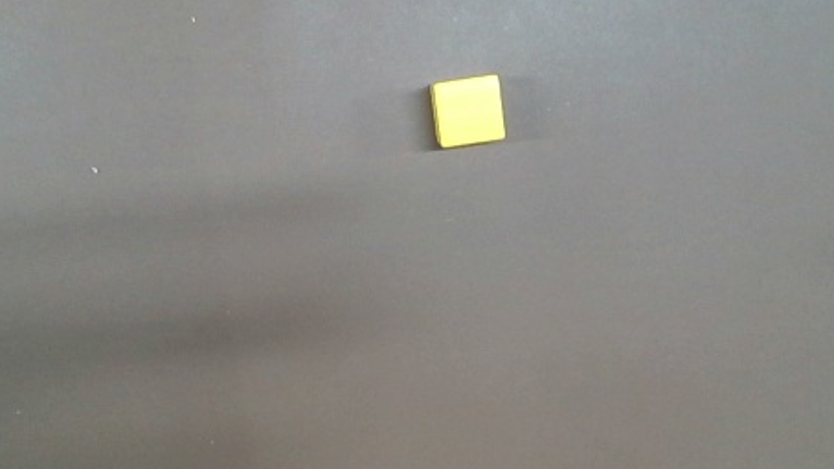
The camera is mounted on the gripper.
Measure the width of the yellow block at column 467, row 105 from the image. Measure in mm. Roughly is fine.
53 mm
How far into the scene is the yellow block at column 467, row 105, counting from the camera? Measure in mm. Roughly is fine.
539 mm
